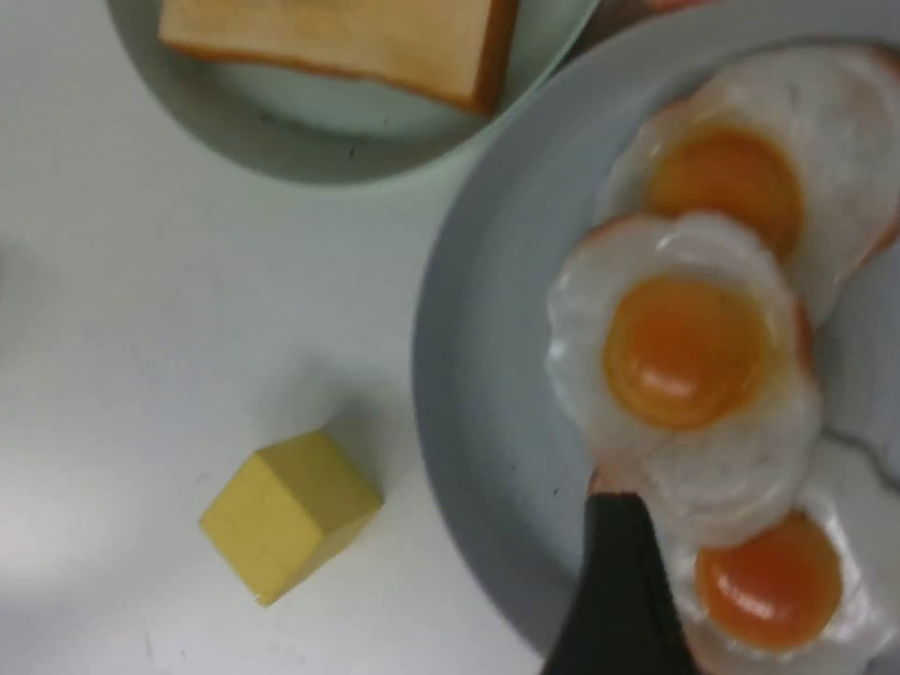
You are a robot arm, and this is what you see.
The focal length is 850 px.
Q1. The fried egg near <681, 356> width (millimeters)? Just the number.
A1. 68

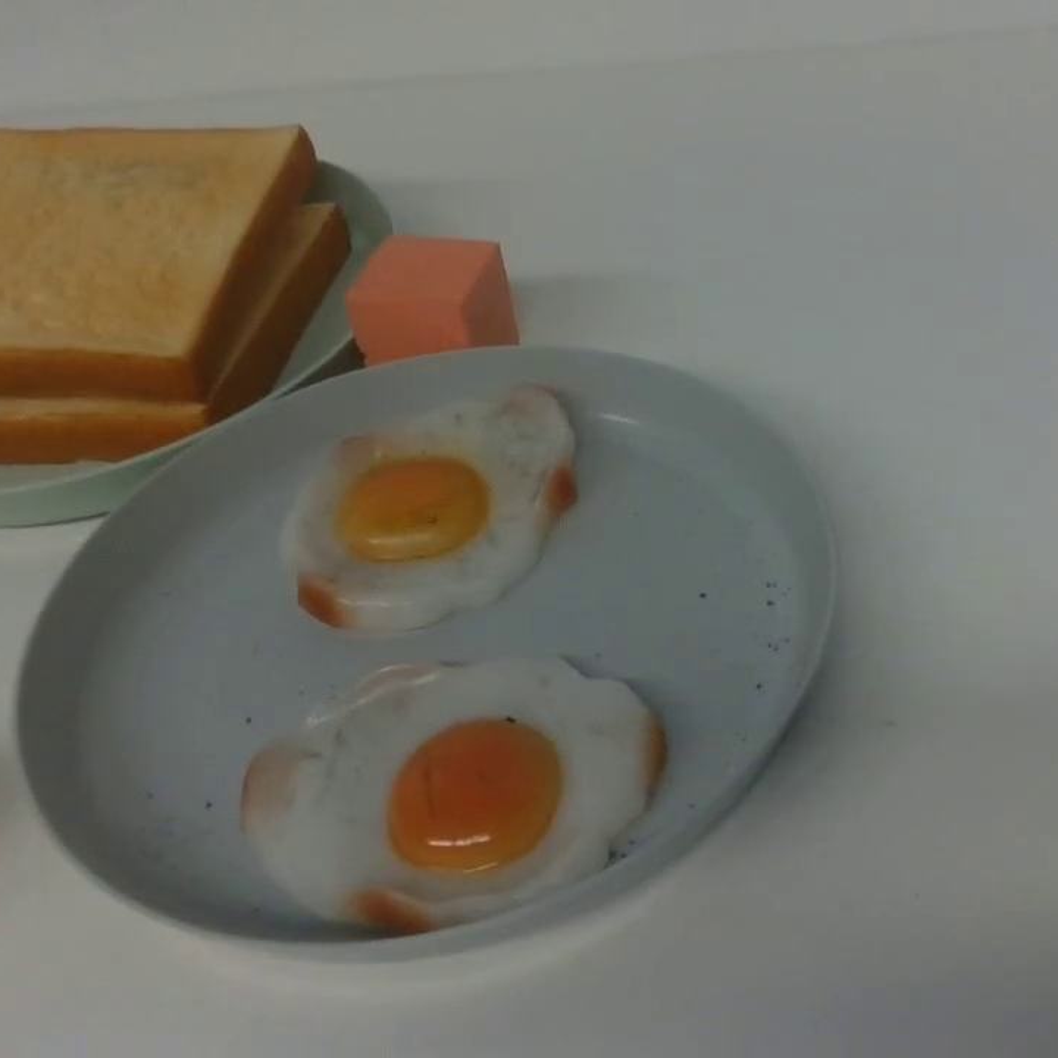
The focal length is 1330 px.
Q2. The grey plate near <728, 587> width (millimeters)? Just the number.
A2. 184

